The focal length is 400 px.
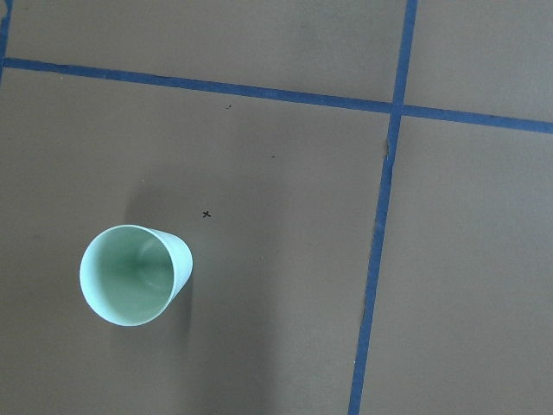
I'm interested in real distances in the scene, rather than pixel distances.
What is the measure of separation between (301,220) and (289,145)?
0.240 ft

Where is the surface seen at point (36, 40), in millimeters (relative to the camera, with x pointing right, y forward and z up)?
(-243, 402, 168)

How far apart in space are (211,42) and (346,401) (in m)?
0.368

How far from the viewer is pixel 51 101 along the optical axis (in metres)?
0.400

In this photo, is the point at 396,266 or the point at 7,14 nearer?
the point at 396,266

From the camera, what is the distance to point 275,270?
1.256 feet

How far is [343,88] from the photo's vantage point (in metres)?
0.382

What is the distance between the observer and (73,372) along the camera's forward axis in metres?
0.392

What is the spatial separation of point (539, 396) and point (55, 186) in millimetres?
503

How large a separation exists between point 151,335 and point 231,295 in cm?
8.8

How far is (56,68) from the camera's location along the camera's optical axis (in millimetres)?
400

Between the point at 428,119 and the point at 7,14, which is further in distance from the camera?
the point at 7,14

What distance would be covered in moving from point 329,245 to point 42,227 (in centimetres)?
28.4

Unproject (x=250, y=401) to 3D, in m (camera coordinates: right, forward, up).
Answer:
(-0.026, 0.381, -0.187)

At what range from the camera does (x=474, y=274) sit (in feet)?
1.218

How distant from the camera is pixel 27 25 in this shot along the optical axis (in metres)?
0.403

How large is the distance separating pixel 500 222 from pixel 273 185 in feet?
0.704

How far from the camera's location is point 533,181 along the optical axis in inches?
14.56

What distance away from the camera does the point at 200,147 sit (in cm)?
39.0

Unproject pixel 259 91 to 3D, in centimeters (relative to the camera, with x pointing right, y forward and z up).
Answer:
(-1.7, 38.7, 11.1)

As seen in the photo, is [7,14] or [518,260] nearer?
[518,260]
